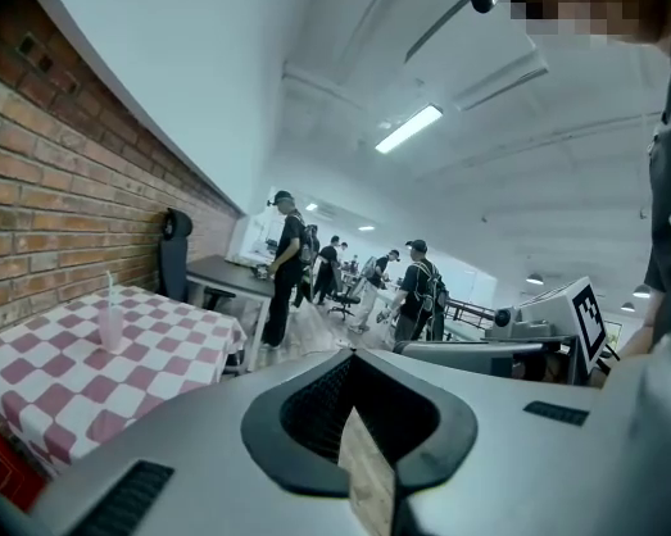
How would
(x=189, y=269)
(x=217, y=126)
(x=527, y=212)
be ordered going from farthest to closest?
(x=527, y=212), (x=189, y=269), (x=217, y=126)

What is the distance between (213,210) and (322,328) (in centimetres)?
240.4

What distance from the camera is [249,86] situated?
95.6cm

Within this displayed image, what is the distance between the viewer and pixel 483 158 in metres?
2.256

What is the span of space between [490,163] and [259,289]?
3.687m

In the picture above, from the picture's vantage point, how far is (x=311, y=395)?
0.076 metres

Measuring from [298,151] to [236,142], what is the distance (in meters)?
1.985

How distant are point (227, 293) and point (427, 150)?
3350 mm

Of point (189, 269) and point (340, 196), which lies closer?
point (189, 269)

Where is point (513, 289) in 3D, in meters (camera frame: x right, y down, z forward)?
(4.716, 0.655, 3.973)

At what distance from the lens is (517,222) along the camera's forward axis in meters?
3.301

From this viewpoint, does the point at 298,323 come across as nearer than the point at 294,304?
Yes

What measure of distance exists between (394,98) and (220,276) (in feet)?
7.872

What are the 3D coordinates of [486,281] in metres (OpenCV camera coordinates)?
(3.942, 0.416, 4.231)

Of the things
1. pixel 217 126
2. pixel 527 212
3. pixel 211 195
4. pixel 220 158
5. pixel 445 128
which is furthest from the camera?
pixel 527 212

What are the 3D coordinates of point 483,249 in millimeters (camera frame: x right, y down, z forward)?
(3514, -401, 3871)

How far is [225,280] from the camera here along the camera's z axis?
1488 millimetres

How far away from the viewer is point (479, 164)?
2.437 m

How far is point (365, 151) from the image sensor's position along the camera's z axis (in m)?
3.025

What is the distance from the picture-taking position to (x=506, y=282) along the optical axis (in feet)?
13.028

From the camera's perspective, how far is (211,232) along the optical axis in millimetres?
1904

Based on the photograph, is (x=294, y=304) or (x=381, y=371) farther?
(x=294, y=304)

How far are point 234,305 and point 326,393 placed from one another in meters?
3.185
